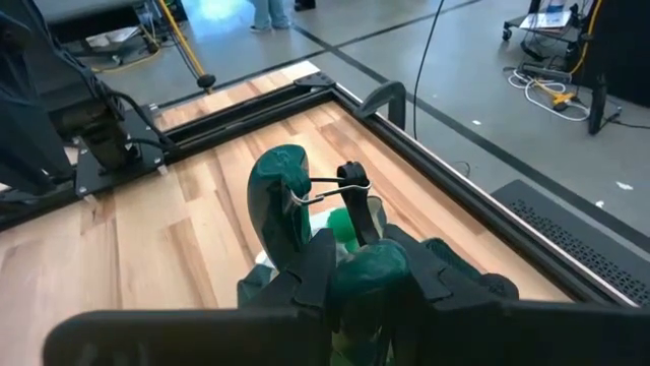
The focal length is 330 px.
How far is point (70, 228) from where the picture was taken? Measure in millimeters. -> 450 millimeters
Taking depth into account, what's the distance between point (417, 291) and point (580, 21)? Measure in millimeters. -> 3035 millimeters
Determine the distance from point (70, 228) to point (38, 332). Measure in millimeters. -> 151 millimeters
